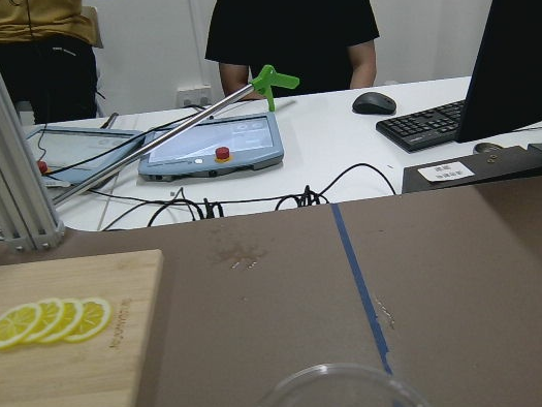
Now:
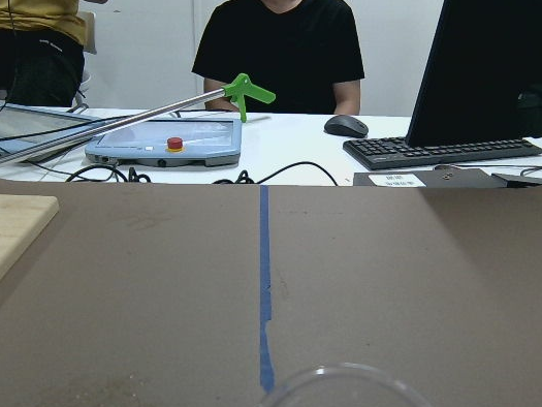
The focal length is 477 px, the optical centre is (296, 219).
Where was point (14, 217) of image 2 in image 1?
[135, 278]
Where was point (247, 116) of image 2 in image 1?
[274, 104]
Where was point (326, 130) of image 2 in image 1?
[355, 110]
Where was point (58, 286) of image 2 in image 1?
[198, 342]
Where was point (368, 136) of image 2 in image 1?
[397, 113]
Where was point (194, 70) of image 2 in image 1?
[208, 57]
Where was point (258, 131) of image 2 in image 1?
[290, 121]
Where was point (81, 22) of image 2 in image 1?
[86, 21]
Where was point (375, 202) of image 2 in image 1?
[439, 209]
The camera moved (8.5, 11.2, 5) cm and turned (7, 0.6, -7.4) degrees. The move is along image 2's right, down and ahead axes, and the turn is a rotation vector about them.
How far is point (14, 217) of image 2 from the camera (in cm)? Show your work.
Same point in image 1: (135, 278)
Lens distortion: small
Without the rotation = (135, 278) rotated by (-7, -0.6, 7.4) degrees = (116, 316)
Shift in x = 116 − 14 = 102 px
Pixels from centre = 116 − 296 = -180 px
Depth = (focal length × move right − pixels from centre × move ahead) / shift = (477 × 8.5 − (-180) × 5) / 102 = (4054.5 − (-900)) / 102 = 4954.5 / 102 = 48.6 cm
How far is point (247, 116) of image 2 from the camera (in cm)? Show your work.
Same point in image 1: (274, 104)
Lens distortion: small
Without the rotation = (274, 104) rotated by (-7, -0.6, 7.4) degrees = (281, 162)
Shift in y = 162 − 116 = 46 px
Pixels from centre = 162 − 219 = -57 px
Depth = (focal length × move down − pixels from centre × move ahead) / shift = (477 × 11.2 − (-57) × 5) / 46 = (5342.4 − (-285)) / 46 = 5627.4 / 46 = 122.3 cm
